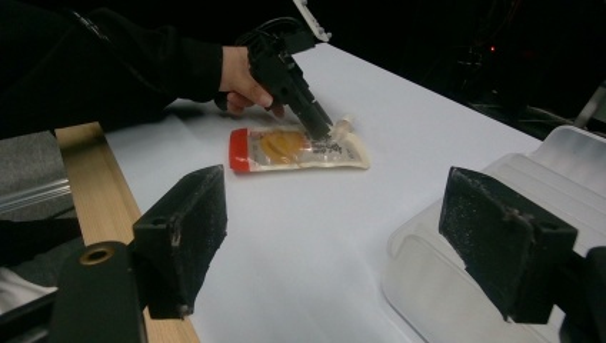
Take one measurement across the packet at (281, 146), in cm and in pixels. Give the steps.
Actual span ≈ 16.4 cm
Opposite edges: (228, 148), (360, 144)
Span in the image = √((360 - 228)² + (148 - 144)²) = 132 px
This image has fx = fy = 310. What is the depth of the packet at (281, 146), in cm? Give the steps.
Depth = focal length × actual span / span in the image = 310 × 16.4 / 132 = 38.5 cm
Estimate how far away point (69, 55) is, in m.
0.312
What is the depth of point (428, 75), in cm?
166.5
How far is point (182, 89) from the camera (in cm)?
38.2
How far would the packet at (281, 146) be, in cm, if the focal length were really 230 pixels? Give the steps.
Depth = focal length × actual span / span in the image = 230 × 16.4 / 132 = 28.6 cm
